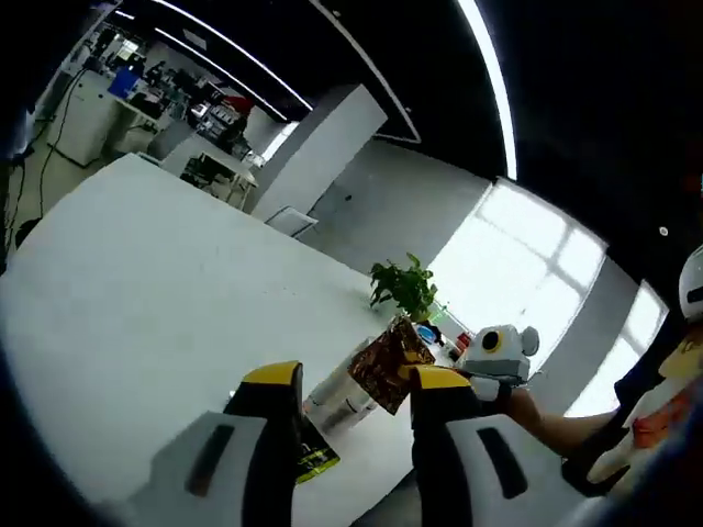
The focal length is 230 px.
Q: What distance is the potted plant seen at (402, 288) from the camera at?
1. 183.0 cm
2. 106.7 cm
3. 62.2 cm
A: 2
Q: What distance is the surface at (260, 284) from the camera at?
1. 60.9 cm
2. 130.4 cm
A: 1
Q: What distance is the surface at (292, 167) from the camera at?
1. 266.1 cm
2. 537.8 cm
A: 1
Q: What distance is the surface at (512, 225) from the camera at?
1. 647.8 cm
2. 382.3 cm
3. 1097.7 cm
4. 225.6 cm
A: 4
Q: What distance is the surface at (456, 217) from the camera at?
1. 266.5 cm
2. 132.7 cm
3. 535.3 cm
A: 1
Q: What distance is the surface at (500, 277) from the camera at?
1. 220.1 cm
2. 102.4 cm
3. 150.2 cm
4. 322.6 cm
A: 1
